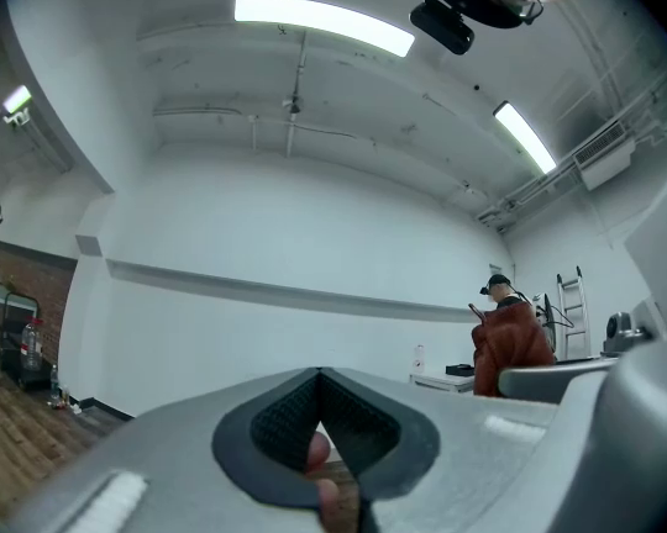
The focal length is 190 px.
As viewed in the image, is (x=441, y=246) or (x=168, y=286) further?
(x=441, y=246)

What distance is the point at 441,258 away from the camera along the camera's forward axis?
2090 mm

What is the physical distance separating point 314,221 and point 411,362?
66.63 inches

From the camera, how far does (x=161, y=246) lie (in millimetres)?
1170

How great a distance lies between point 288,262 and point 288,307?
1.268 feet

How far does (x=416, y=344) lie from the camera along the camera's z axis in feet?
5.845

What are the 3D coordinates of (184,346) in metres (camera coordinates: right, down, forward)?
(-1.161, 0.627, 1.125)

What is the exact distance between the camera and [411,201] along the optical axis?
225.4 cm

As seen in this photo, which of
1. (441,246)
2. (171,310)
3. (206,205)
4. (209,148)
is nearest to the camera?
(171,310)

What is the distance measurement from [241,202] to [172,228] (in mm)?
656

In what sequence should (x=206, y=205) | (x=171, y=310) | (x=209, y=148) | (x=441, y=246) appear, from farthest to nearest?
(x=441, y=246)
(x=209, y=148)
(x=206, y=205)
(x=171, y=310)

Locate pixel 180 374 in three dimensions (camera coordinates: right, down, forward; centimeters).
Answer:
(-117.2, 84.4, 103.9)

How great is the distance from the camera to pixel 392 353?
65.64 inches

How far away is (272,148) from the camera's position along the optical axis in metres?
1.822

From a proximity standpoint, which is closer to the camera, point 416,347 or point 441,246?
point 416,347

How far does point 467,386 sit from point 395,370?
0.674 metres

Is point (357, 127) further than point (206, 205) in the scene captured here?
Yes

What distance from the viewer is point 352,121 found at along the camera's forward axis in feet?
5.634

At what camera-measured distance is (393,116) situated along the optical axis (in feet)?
5.398

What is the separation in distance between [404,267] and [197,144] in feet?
8.725

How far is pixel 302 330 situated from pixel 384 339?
0.799 metres

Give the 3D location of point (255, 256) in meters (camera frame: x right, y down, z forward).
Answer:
(-0.627, -0.088, 1.410)

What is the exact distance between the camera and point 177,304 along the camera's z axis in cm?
120.5
